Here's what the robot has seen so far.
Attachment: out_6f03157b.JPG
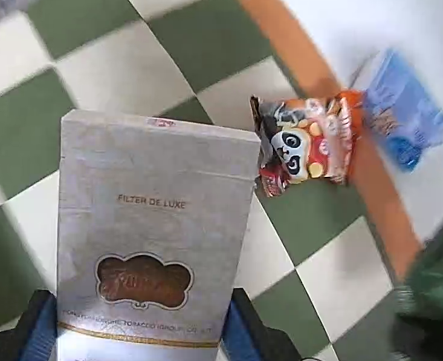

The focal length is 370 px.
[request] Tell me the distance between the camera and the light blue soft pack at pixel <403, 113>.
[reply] 10.7 inches
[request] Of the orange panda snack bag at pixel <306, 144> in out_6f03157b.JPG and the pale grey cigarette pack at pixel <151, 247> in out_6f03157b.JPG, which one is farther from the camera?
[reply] the orange panda snack bag
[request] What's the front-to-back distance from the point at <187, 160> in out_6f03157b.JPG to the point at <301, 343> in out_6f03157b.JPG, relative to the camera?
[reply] 6.3 inches
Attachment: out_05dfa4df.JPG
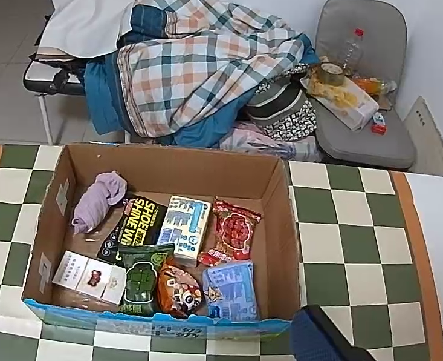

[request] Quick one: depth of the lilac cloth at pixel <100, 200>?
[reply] 20.8 inches
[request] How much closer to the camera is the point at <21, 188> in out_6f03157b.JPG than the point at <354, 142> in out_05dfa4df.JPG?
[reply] 38.3 inches
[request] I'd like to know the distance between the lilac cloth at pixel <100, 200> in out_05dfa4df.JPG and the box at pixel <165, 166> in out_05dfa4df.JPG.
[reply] 4.4 inches
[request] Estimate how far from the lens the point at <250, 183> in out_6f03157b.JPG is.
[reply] 4.0 inches
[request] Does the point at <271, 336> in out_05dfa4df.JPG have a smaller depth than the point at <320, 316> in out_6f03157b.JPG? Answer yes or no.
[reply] no
